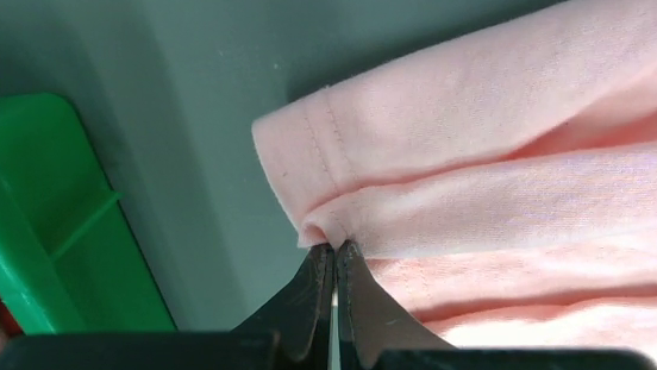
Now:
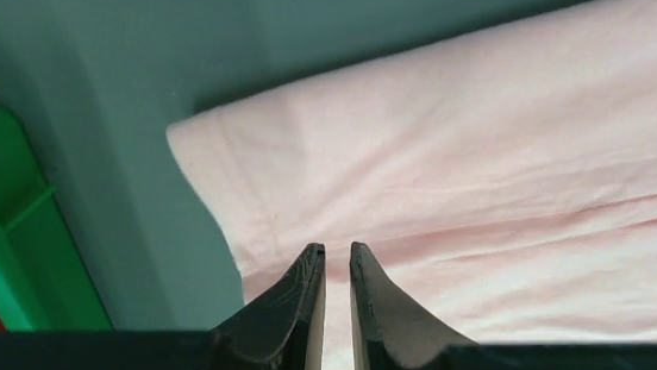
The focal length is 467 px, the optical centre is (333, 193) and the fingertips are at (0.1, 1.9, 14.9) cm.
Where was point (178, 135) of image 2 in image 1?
[265, 132]
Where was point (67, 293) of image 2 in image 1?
[134, 326]
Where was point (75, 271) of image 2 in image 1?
[144, 297]
